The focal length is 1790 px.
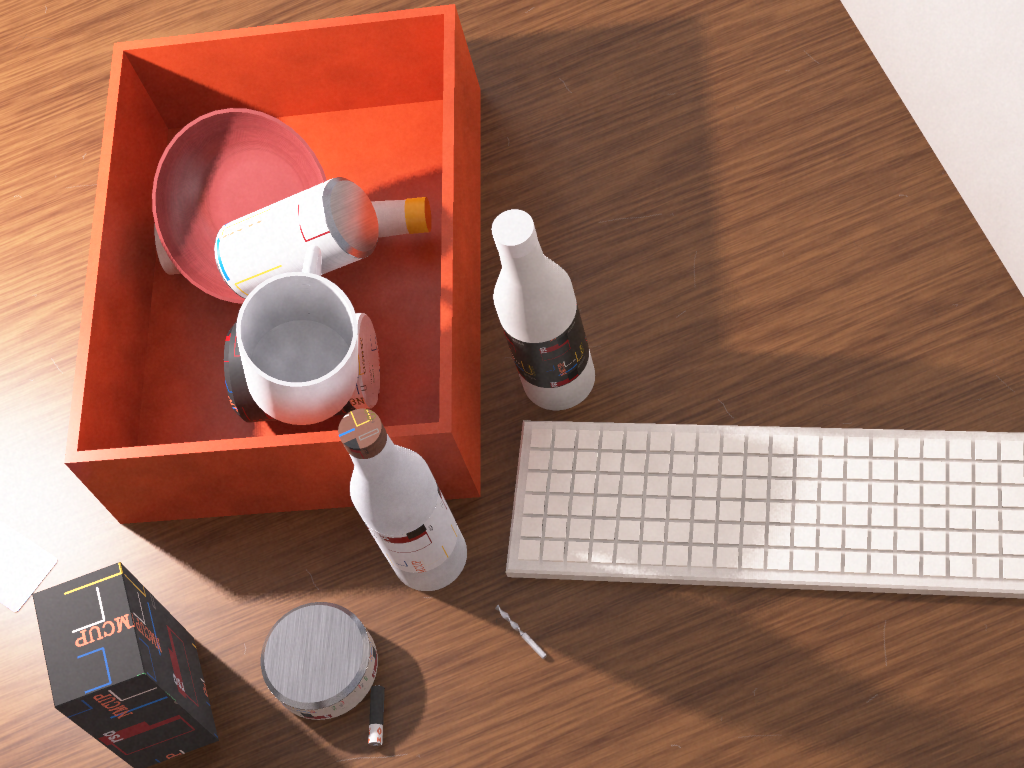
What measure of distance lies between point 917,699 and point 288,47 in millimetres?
751

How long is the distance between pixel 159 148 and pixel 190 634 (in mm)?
465

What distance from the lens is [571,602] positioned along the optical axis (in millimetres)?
1368

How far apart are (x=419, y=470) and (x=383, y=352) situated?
0.24 metres

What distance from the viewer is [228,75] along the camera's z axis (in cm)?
157.0

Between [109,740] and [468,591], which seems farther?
[468,591]

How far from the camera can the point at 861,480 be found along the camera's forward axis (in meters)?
1.36

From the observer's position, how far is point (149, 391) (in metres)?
1.51

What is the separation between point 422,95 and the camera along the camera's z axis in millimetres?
1598

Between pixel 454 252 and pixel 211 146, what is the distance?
241 millimetres

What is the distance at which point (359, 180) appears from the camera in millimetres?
1579

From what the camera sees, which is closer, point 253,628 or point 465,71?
point 253,628

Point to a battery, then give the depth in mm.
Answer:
(376, 716), 1341 mm

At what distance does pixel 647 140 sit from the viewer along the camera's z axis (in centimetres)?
155.1

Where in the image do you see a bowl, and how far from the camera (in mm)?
[224, 185], 1496 mm

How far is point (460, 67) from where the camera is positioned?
1.50 meters

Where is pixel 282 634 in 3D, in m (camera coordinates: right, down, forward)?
(-0.174, 0.190, 1.358)

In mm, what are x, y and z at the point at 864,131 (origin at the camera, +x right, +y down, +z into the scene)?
(300, -215, 1519)

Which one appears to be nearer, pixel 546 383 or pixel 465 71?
pixel 546 383
